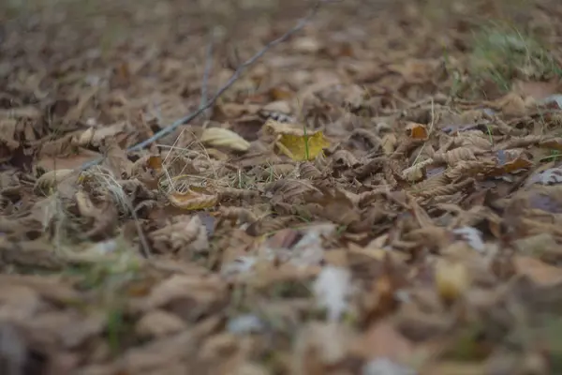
### How far does the dry leaf at [224, 139] sit from the crumpled leaf at [297, 141]? Use a full sentence.
The actual distance between the crumpled leaf at [297, 141] and the dry leaf at [224, 139] is close to 9.6 centimetres.

### How far does the dry stick at [207, 70] sit from the pale leaf fragment at [333, 291]? Use a full sentence.
The actual distance between the pale leaf fragment at [333, 291] and the dry stick at [207, 70] is close to 67.5 centimetres.

### How far does the spot at pixel [232, 215] sit from the spot at pixel [381, 99]? Use a full sentence.
The actual distance between the spot at pixel [381, 99] and the spot at pixel [232, 215] is close to 43.2 centimetres.

### How far does the spot at pixel [276, 277] sit from the spot at pixel [546, 217]? Use a full sentence.
The actual distance between the spot at pixel [546, 217] and the spot at pixel [276, 277] is close to 26.8 centimetres.

### The dry stick at [207, 70] is further than the crumpled leaf at [297, 141] by how much? Use a full sentence.
The depth gap between the crumpled leaf at [297, 141] and the farther dry stick at [207, 70] is 21.2 centimetres.

### Looking at this photo, is the pale leaf fragment at [333, 291] or the dry leaf at [224, 139] farther from where the picture was taken? Use a full sentence.
Given the pale leaf fragment at [333, 291] and the dry leaf at [224, 139], the farther one from the lens is the dry leaf.

### hey which is further back, the spot at pixel [276, 277] or the spot at pixel [381, 99]
Use a full sentence.
For the spot at pixel [276, 277] versus the spot at pixel [381, 99], the deeper object is the spot at pixel [381, 99].

### Depth reading at the spot at pixel [546, 217]? Use a full sentence.
In camera coordinates, the spot at pixel [546, 217] has a depth of 83.9 centimetres.

